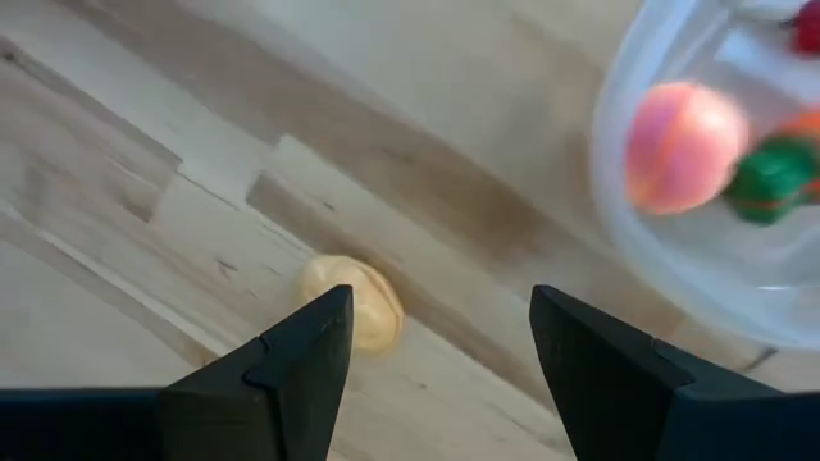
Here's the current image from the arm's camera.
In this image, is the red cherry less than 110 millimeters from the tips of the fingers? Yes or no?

no

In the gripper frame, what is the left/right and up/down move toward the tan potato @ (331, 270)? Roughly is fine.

It's 56 millimeters left and 42 millimeters down in the gripper's frame.

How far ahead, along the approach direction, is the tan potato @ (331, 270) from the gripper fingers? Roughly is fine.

Still 113 millimeters.

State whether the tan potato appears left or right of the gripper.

My answer: left.

